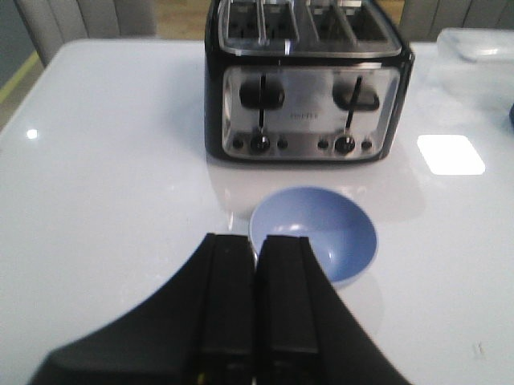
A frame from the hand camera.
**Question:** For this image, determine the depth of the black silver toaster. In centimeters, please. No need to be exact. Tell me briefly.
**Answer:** The depth is 47 centimeters.

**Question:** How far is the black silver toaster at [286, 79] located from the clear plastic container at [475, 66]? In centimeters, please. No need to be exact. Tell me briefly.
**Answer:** Best guess: 39 centimeters.

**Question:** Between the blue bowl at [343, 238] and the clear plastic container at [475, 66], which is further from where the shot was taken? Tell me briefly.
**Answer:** That would be the clear plastic container.

